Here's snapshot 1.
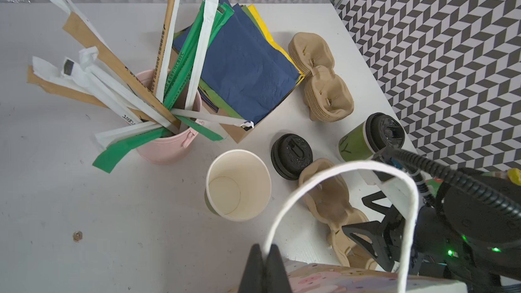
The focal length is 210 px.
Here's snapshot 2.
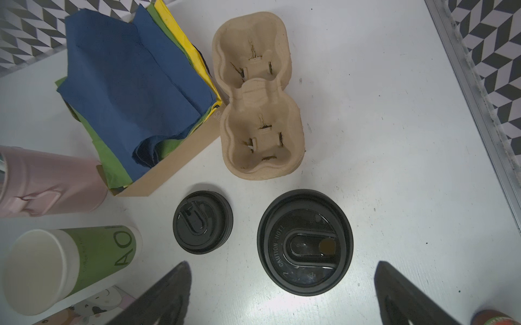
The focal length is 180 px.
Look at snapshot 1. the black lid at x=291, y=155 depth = 16.6 in
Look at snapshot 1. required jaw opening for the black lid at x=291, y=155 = 3.0 in
